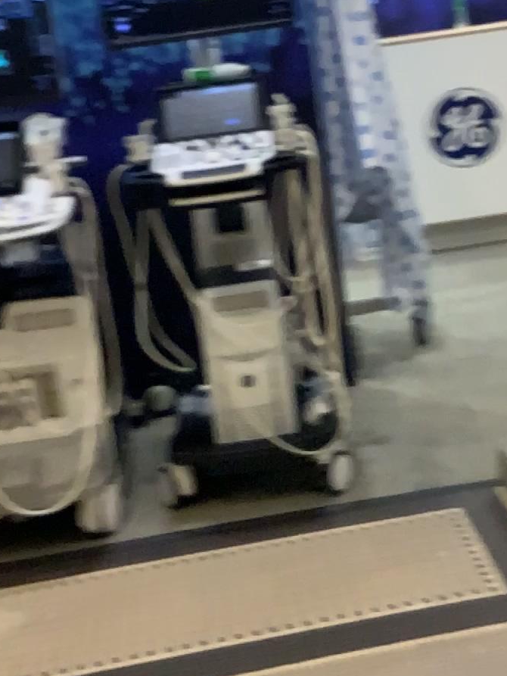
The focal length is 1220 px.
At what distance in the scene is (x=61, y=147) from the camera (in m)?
3.47

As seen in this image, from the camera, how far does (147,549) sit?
338cm

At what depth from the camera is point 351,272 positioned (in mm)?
4505

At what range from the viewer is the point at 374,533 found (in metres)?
3.32

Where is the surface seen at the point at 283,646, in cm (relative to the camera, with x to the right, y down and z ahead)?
(7, 69, 284)

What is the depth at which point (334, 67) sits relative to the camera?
4.17m

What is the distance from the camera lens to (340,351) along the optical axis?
4419 millimetres

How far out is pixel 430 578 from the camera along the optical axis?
3033 mm

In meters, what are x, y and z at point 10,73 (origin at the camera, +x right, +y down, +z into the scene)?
(-0.68, -0.74, 3.40)

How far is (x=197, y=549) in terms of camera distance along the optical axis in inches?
132

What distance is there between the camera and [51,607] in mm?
3174

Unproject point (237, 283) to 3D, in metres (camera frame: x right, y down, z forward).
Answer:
(-0.05, -0.16, 3.67)
